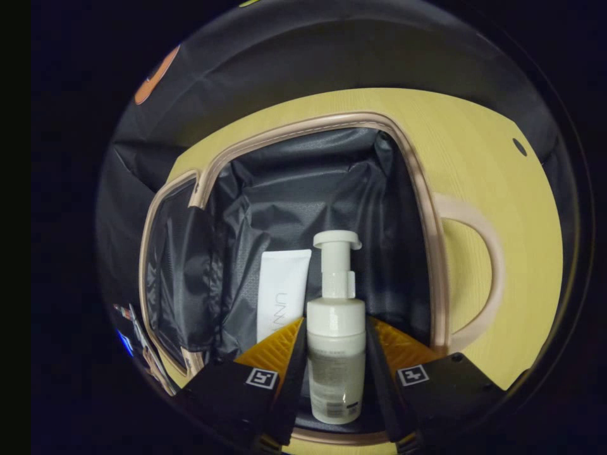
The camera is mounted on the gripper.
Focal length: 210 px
**Say the depth of the spot at pixel column 344, row 198.**
about 218 mm

**Say the depth of the spot at pixel column 398, row 90.**
about 288 mm

**Say the depth of the spot at pixel column 472, row 110.**
about 215 mm

**Say the depth of the spot at pixel column 246, row 239.**
about 240 mm

**Say the depth of the spot at pixel column 439, row 227.**
about 108 mm

**Say the depth of the spot at pixel column 504, row 241.**
about 147 mm

